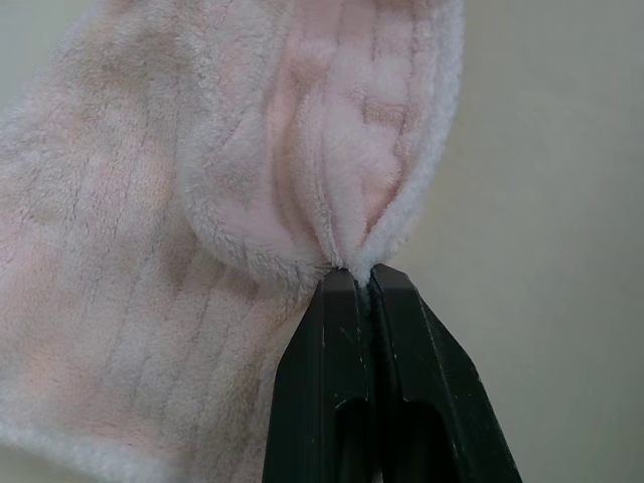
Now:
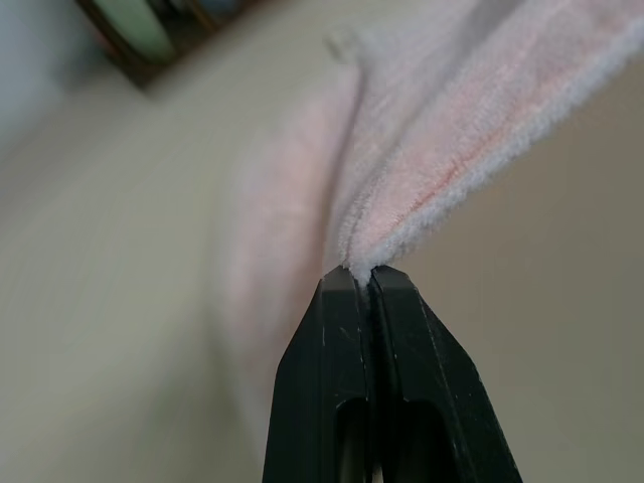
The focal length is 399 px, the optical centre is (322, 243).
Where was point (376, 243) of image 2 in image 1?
moved
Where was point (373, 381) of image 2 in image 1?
on the gripper
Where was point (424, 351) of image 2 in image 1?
on the gripper
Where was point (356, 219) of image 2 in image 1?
moved
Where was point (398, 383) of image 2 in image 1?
on the gripper
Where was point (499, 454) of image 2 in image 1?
on the gripper
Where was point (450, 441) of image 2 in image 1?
on the gripper
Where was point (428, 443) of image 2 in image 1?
on the gripper
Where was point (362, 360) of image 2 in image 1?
on the gripper
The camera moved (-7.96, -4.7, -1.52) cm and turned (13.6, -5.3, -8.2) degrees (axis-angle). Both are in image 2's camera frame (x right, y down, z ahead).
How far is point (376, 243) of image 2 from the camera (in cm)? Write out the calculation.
Match in image 1: it moved, so can't triangulate
Depth by eye ≈ 8.9 cm
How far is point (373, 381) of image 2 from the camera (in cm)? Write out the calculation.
Match in image 1: it moves with the camera, so can't triangulate
Depth by eye ≈ 6.9 cm
